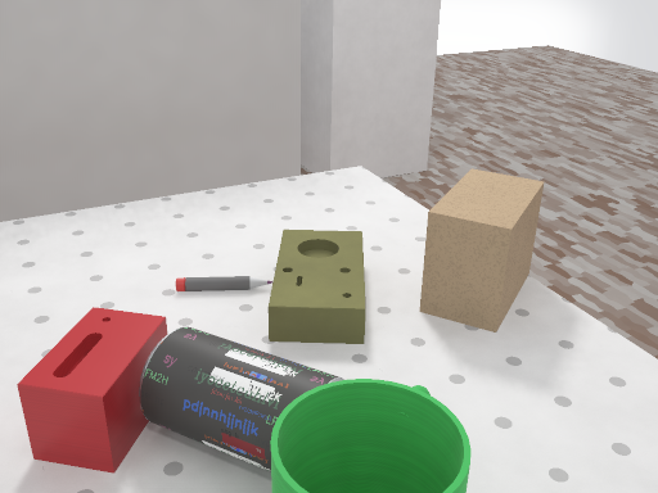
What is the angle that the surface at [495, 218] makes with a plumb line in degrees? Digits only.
89
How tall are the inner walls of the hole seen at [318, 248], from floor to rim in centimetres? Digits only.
1
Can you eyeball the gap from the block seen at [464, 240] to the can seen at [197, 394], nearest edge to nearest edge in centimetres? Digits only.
17
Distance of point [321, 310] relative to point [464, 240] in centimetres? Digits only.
13
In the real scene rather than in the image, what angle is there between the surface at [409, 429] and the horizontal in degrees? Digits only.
90
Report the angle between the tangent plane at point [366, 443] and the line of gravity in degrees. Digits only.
0
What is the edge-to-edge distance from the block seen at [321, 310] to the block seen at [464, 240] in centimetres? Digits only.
5
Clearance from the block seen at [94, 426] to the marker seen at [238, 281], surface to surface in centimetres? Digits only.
12
